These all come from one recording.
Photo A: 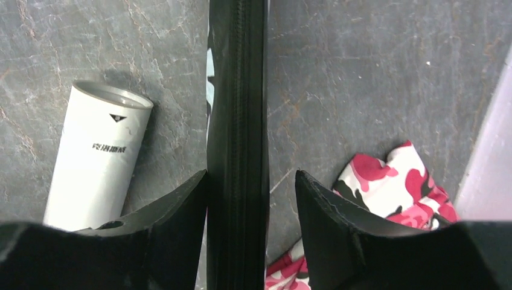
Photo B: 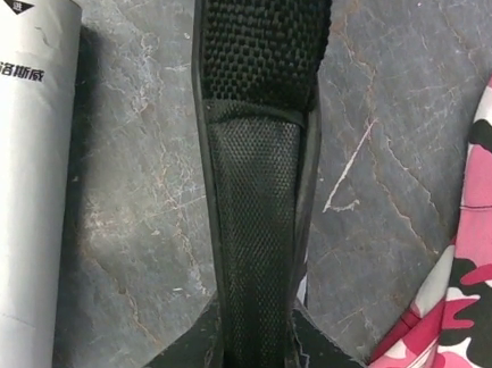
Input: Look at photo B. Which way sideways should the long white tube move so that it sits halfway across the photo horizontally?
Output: Right
